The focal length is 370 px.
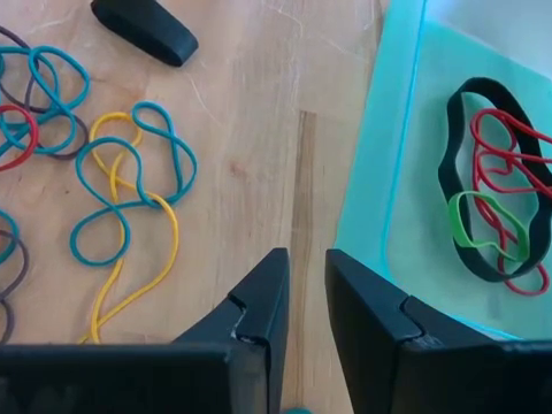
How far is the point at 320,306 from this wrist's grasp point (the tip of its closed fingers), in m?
0.09

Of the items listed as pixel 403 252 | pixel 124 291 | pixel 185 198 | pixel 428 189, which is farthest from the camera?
pixel 428 189

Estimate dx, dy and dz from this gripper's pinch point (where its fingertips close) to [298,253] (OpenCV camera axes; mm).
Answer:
(0, 6, 85)

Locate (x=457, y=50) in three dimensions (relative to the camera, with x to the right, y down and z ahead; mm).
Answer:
(140, -122, 285)

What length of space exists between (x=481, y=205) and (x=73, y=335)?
233 mm

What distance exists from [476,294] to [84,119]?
234 mm

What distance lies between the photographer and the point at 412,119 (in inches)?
9.82

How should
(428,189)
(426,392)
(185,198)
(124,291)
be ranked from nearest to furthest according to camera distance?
(426,392)
(124,291)
(185,198)
(428,189)

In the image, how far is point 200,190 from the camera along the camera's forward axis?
19.1cm

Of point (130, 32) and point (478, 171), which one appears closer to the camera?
point (130, 32)

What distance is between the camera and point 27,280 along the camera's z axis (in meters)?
0.16

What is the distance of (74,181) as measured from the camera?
6.90 inches

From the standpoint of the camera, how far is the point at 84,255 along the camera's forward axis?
166 millimetres

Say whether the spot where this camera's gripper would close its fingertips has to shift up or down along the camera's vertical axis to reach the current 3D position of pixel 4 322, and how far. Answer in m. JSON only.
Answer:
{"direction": "down", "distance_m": 0.028}

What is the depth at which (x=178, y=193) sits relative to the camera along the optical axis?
185 mm

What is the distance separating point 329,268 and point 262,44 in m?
0.18

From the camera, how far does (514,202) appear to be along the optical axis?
0.24 m

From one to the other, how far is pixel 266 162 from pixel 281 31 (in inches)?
3.82

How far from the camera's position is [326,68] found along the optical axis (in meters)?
0.24

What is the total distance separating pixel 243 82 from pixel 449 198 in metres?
0.14

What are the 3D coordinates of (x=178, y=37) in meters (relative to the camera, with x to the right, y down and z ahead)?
(-0.053, -0.093, 0.203)

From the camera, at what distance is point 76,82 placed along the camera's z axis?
0.629 feet

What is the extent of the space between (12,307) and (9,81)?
0.358ft

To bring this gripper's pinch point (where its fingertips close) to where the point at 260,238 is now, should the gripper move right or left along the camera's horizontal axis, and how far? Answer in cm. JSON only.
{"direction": "left", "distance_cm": 1.9}

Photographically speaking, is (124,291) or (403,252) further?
(403,252)

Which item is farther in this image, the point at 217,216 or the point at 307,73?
the point at 307,73

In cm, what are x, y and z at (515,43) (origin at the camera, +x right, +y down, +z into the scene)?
(19.1, -13.1, 29.2)
